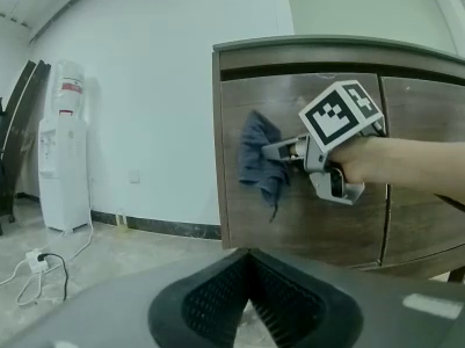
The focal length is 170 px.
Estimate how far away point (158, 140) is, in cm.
99.1
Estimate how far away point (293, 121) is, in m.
0.350
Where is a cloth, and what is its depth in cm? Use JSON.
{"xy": [256, 171], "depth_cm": 32.1}
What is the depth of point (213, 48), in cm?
36.1
